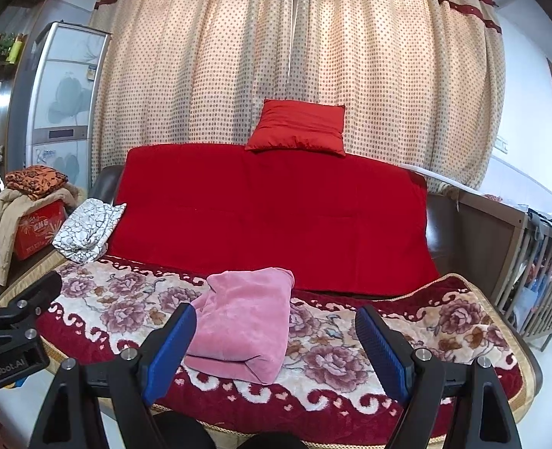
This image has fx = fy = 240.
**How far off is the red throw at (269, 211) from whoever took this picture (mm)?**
About 855 millimeters from the camera.

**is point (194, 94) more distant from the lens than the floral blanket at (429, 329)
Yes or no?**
yes

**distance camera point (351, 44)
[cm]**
About 92.1 centimeters from the camera.

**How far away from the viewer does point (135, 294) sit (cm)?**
Roughly 57.3 centimeters from the viewpoint.

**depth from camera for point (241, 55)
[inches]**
38.6 inches from the camera.

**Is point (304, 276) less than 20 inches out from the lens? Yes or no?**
no

